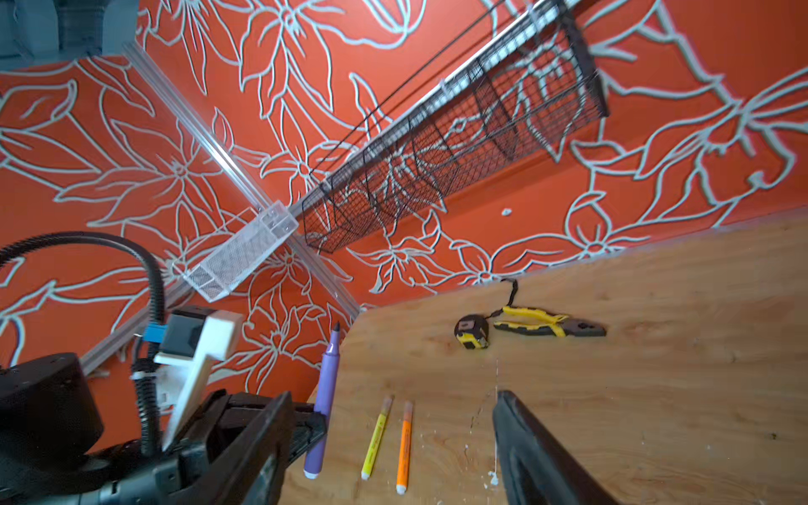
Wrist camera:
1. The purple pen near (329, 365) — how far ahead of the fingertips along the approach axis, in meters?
Approx. 0.114m.
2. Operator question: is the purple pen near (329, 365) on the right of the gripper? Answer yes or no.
No.
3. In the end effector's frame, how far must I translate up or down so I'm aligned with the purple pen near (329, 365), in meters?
0.111m down.
